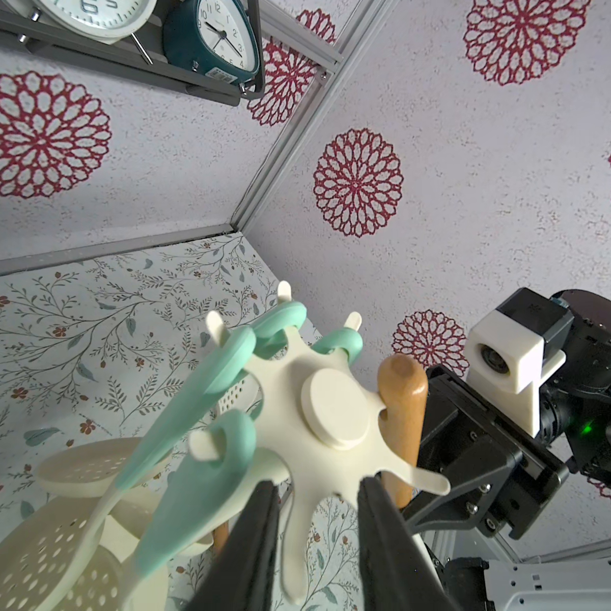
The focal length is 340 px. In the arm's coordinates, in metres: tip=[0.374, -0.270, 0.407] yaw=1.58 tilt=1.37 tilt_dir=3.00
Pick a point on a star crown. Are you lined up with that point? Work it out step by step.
Star crown: pixel (333, 408)
Where the gripper would land if it went straight down: (327, 495)
Error right in the picture ≈ 0.000 m
Error up in the picture ≈ 0.025 m
Picture right, in the arm's axes = (cos(yaw), sin(yaw)) = (cos(1.58), sin(1.58)) = (-0.009, 1.000)
Picture up, in the arm's axes = (-sin(yaw), cos(yaw)) = (-1.000, -0.009)
Move = error right · picture right + error up · picture up = 0.000 · (-0.009, 1.000) + 0.025 · (-1.000, -0.009) = (-0.025, 0.000) m
Goal = tip + move = (0.374, -0.270) + (-0.025, 0.000) = (0.349, -0.270) m
Distance to move = √((-0.025)² + 0.000²) = 0.025 m
Lined up (within 0.02 m)? 0.025 ≥ 0.02, so no
